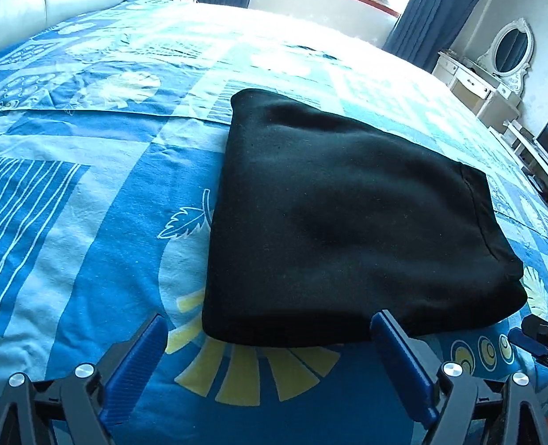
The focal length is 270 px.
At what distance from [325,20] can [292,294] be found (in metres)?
3.093

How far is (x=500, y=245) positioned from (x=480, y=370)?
12.1cm

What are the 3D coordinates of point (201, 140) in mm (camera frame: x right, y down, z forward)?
(-67, -78, 242)

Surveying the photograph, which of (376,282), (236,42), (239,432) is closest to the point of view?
(239,432)

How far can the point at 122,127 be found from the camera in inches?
9.18

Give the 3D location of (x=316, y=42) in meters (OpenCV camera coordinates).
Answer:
(0.142, -0.598, 0.748)

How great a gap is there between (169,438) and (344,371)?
10.3cm

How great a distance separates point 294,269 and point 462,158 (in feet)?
1.665

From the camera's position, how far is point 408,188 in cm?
20.6

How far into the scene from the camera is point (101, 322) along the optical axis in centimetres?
11.9

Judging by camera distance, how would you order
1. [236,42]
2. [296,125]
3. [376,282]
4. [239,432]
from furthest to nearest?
1. [236,42]
2. [296,125]
3. [376,282]
4. [239,432]

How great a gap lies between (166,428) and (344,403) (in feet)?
0.317

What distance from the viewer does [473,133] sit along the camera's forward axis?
0.681m

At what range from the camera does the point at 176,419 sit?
9.9 cm

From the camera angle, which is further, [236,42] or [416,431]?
[236,42]

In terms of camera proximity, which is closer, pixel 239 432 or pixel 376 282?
pixel 239 432

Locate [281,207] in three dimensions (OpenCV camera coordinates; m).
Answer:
(0.004, -0.009, 0.157)

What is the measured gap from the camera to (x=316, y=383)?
0.423 ft

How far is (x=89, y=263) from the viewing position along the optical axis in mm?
137

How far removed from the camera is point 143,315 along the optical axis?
129 millimetres

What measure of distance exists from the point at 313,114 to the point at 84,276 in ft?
0.775

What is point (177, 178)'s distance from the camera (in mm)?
201

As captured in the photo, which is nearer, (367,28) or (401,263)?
(401,263)
